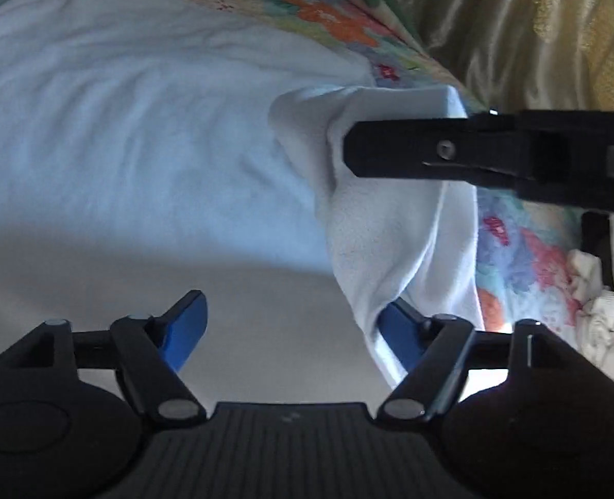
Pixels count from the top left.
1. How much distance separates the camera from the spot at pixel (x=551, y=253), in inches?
That's 18.3 in.
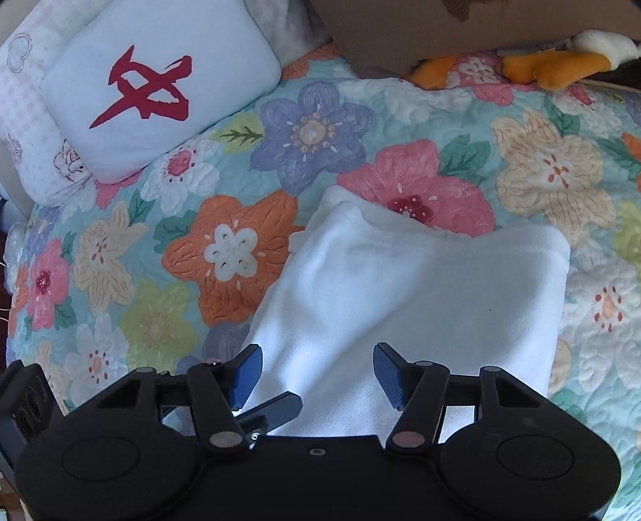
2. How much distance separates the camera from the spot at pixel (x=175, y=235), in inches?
That's 12.0 in.
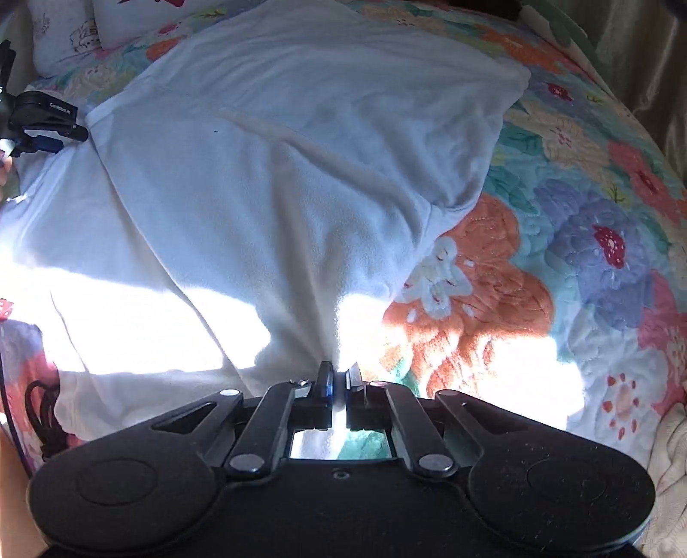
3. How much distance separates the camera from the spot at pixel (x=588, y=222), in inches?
That's 8.8 in.
